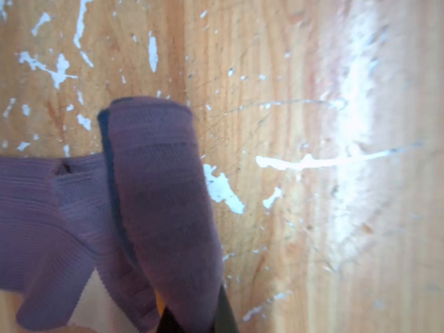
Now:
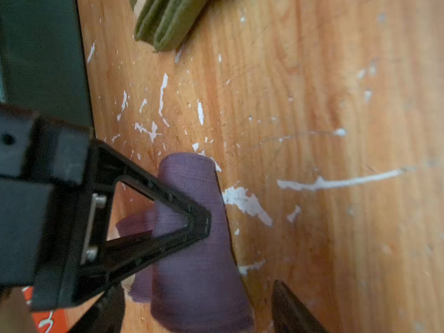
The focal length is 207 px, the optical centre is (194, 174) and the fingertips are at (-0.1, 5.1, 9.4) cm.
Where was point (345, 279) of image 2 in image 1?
[319, 267]
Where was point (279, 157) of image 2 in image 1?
[263, 128]
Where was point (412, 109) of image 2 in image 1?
[411, 87]
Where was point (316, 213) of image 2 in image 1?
[298, 196]
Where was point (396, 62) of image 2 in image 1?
[406, 33]
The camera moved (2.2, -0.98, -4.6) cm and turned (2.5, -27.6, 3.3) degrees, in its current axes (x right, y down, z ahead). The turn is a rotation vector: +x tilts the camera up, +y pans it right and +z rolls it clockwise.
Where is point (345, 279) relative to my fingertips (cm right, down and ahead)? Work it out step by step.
In image 1: (319, 267)
Lens distortion: small
Without the rotation = (319, 267) rotated by (-2.5, 27.6, -3.3) degrees = (557, 329)
Disparity in x = 557 - 345 = 212 px
Pixels from centre = 557 - 194 = 363 px
Depth = (focal length * move right - pixels from centre * move ahead) / disparity = (207 * 2.2 - 363 * (-4.6)) / 212 = (455.4 - (-1669.8)) / 212 = 2125.2 / 212 = 10.0 cm
Right of the camera: about 7.3 cm
Down from the camera: about 4.8 cm
Offset = (right, down, depth) - fingertips = (7.3, 4.8, 10.0) - (-0.1, 5.1, 9.4) = (7.4, -0.3, 0.6) cm
Would the fingertips close on that exact spot? no
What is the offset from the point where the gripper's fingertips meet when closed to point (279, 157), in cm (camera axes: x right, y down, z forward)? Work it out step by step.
In image 1: (263, 128)
Lens distortion: small
Without the rotation = (263, 128) rotated by (-2.5, 27.6, -3.3) degrees = (402, 114)
Disparity in x = 402 - 279 = 123 px
Pixels from centre = 402 - 194 = 208 px
Depth = (focal length * move right - pixels from centre * move ahead) / disparity = (207 * 2.2 - 208 * (-4.6)) / 123 = (455.4 - (-956.8)) / 123 = 1412.2 / 123 = 11.5 cm
Right of the camera = (x - centre x) * depth / focal length = (279 - 194) * 11.5 / 207 = 4.7 cm
Down from the camera = (y - centre y) * depth / focal length = (157 - 174) * 11.5 / 207 = -0.9 cm
Offset = (right, down, depth) - fingertips = (4.7, -0.9, 11.5) - (-0.1, 5.1, 9.4) = (4.8, -6.0, 2.1) cm
Would the fingertips close on that exact spot? no
